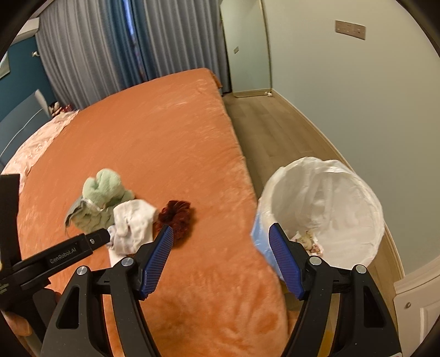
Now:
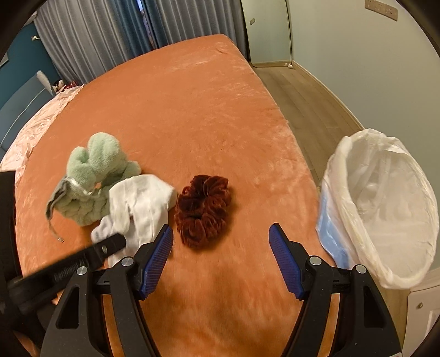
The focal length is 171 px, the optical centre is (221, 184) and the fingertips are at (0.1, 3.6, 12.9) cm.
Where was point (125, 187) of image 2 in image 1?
[124, 207]
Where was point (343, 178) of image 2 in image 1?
[268, 198]
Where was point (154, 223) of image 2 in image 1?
[143, 230]
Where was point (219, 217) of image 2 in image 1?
[183, 226]
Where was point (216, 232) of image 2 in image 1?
[181, 235]
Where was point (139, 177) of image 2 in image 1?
[134, 201]
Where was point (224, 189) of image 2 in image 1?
[186, 209]
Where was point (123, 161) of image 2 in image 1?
[122, 190]
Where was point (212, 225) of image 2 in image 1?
[179, 231]
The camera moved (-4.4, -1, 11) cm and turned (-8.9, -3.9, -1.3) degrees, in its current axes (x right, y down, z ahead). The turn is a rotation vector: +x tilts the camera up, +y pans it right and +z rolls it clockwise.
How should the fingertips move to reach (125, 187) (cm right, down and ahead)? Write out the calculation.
Match in image 1: (124, 207)
Lens distortion: too large to triangulate
Depth ≈ 19.2 cm
Right of the camera ≈ -12.2 cm
Down from the camera ≈ 0.4 cm
From the fingertips = (right, down, depth) - fingertips = (-12.2, 0.4, 19.2) - (0.1, 3.6, 12.9) = (-12.3, -3.2, 6.3) cm
Is that point where the fingertips would close? no
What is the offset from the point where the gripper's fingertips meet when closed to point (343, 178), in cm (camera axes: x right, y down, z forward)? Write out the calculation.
Match in image 1: (268, 198)
Lens distortion: too large to triangulate
Depth ≈ 15.9 cm
Right of the camera ≈ 14.0 cm
Down from the camera ≈ -0.6 cm
From the fingertips = (right, down, depth) - fingertips = (14.0, -0.6, 15.9) - (0.1, 3.6, 12.9) = (13.9, -4.2, 3.0) cm
Is that point where the fingertips would close? no
